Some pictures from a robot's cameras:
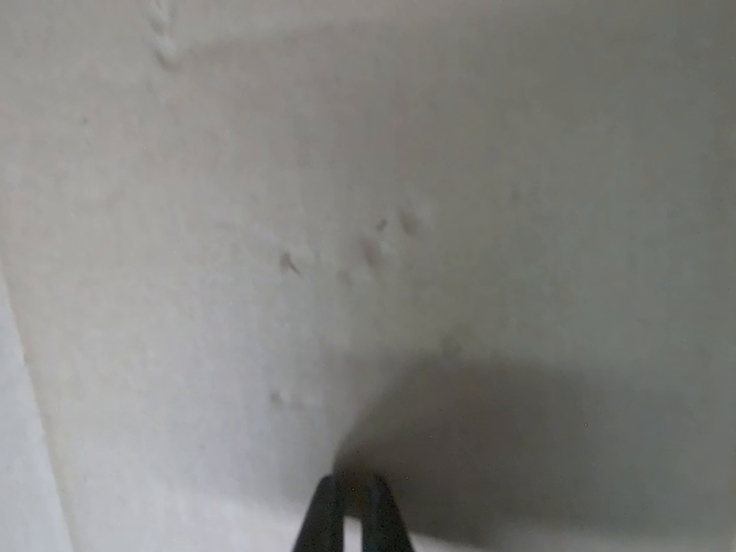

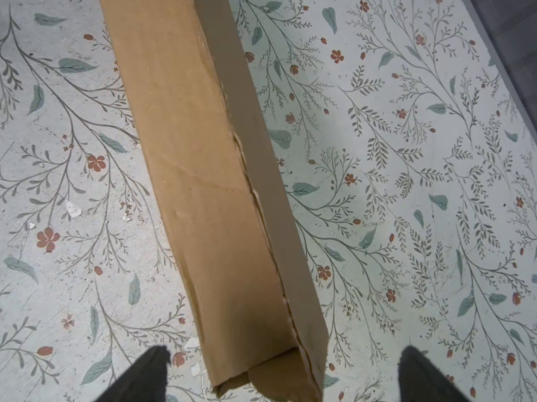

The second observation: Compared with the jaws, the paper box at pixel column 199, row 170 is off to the left.
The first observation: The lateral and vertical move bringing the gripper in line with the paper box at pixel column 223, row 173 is 0.024 m left and 0.061 m up.
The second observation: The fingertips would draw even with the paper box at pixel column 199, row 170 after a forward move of 0.048 m.
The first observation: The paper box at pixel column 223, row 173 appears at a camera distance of 0.088 m.
